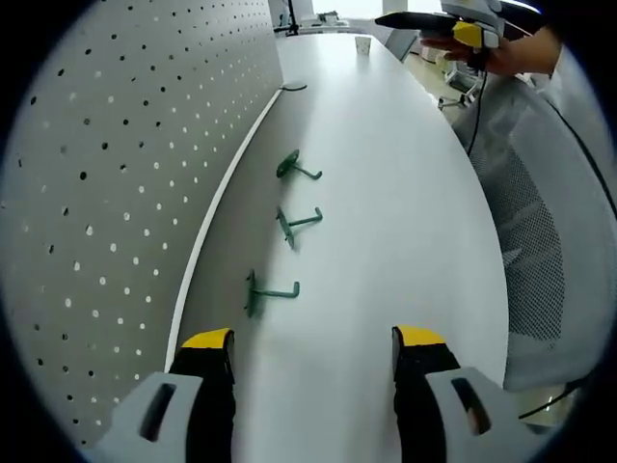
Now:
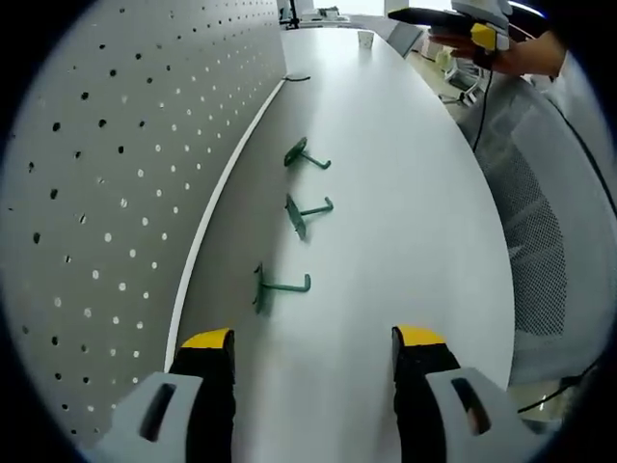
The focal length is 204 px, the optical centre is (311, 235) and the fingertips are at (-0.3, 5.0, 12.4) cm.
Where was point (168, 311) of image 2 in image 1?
[169, 314]
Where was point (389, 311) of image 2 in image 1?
[385, 314]
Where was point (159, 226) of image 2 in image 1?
[160, 236]
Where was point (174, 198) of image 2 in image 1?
[174, 210]
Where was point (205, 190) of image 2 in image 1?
[203, 202]
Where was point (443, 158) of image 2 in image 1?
[437, 164]
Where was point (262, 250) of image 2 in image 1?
[256, 258]
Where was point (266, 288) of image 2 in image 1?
[257, 294]
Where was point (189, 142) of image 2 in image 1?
[186, 157]
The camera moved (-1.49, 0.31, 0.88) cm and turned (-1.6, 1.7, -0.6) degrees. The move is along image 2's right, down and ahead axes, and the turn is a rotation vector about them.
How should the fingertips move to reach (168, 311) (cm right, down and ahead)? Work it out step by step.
Match in image 1: (169, 314)
Lens distortion: too large to triangulate
Depth ≈ 14.2 cm
Right of the camera ≈ -13.0 cm
Down from the camera ≈ 6.8 cm
Offset = (right, down, depth) − fingertips = (-13.0, 6.8, 14.2) − (-0.3, 5.0, 12.4) = (-12.7, 1.8, 1.8) cm
Between the fingers? no
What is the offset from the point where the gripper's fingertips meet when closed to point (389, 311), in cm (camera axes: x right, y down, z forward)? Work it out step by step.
Match in image 1: (385, 314)
Lens distortion: too large to triangulate
Depth ≈ 15.0 cm
Right of the camera ≈ 6.4 cm
Down from the camera ≈ 6.2 cm
Offset = (right, down, depth) − fingertips = (6.4, 6.2, 15.0) − (-0.3, 5.0, 12.4) = (6.7, 1.2, 2.6) cm
Between the fingers? no
